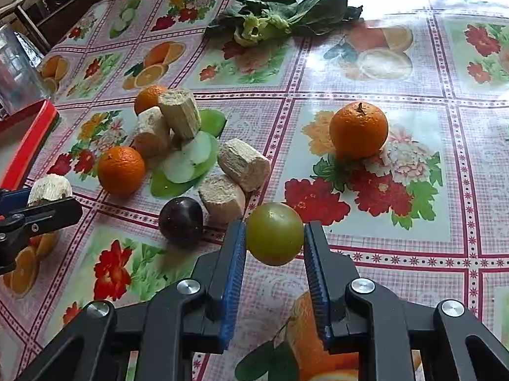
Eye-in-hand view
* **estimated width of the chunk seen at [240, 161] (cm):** 2
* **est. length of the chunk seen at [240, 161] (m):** 0.03
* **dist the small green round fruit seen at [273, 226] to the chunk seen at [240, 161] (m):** 0.06
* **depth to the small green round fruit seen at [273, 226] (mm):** 114
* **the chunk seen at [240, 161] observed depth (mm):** 171
